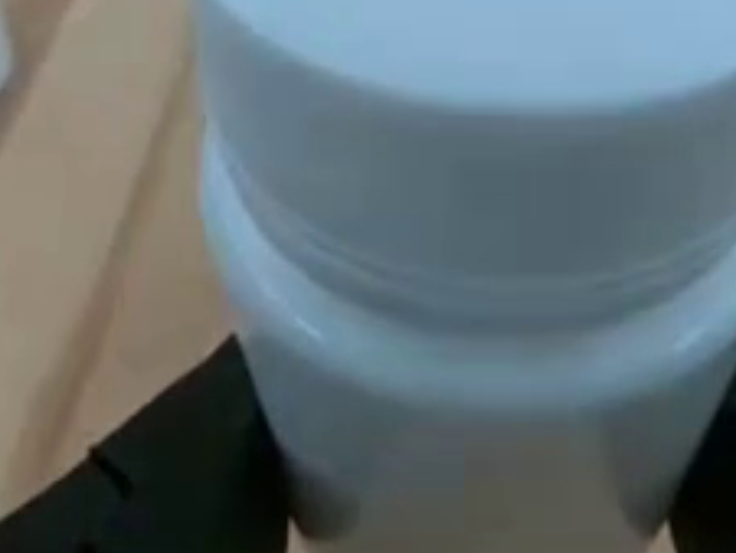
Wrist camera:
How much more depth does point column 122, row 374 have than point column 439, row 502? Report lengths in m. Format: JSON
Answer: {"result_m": 0.189}
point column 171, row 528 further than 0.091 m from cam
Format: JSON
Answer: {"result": false}
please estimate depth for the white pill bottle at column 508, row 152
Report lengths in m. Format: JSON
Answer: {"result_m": 0.049}
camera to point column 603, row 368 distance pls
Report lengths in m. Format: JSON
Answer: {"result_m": 0.063}
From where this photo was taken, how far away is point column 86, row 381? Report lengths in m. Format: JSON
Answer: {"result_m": 0.264}
